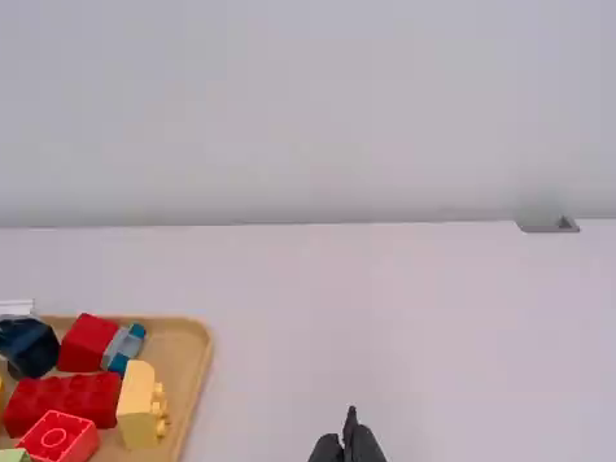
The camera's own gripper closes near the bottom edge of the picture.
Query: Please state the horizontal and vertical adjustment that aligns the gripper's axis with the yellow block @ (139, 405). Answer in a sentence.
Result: In the gripper's own frame, pointing the fingers straight at the yellow block @ (139, 405) calls for a shift of 4.8 inches left and 5.1 inches down.
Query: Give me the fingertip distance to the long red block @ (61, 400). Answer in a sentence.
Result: The separation between the fingertips and the long red block @ (61, 400) measures 11.3 inches.
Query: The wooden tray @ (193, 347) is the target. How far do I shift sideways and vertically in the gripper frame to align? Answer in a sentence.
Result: The alignment correction needed for the wooden tray @ (193, 347) in the gripper's frame is 4.5 inches left and 6.0 inches down.
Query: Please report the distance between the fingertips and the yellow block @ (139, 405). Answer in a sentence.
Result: Measured at the fingertips, my distance to the yellow block @ (139, 405) is 9.5 inches.
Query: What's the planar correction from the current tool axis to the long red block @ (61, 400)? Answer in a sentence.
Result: The sideways and vertical offset from the gripper's axis to the long red block @ (61, 400) is 7.0 inches left and 5.5 inches down.
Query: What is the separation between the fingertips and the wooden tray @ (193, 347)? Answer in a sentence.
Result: The distance from the fingertips to the wooden tray @ (193, 347) is 12.6 inches.
